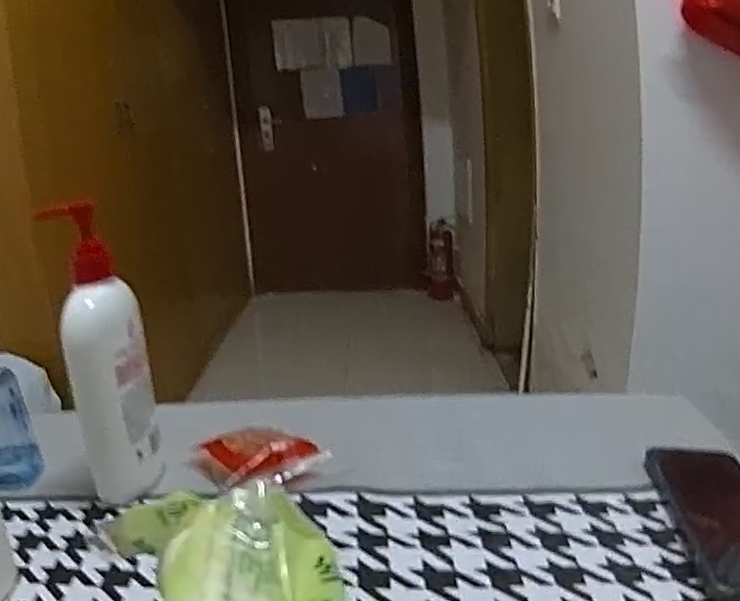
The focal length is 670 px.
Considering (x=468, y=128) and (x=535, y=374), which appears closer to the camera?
(x=535, y=374)

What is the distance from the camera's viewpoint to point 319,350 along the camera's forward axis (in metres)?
3.010

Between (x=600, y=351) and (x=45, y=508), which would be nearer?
(x=45, y=508)

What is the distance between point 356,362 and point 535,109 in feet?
4.424

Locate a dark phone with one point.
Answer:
(731, 540)

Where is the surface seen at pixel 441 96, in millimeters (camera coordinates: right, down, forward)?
(433, -1196, 3762)

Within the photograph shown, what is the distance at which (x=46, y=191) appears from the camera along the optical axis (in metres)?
1.434

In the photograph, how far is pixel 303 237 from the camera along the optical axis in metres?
3.955

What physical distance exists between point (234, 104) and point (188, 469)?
3598 millimetres

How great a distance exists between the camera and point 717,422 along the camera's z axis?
1.363 m

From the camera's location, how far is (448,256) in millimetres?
3799

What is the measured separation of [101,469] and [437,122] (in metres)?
3.638

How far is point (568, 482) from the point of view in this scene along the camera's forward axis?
0.430 metres

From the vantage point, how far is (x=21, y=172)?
133.7 cm

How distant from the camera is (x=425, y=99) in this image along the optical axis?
148.43 inches

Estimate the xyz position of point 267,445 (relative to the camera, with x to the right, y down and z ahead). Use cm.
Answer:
(-6.8, 9.5, 43.0)

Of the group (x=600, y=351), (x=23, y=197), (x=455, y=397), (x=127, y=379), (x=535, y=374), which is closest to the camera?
(x=127, y=379)

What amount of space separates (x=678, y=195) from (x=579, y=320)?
532mm

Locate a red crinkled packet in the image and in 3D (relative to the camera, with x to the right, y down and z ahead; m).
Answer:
(261, 451), at (-0.070, 0.098, 0.425)
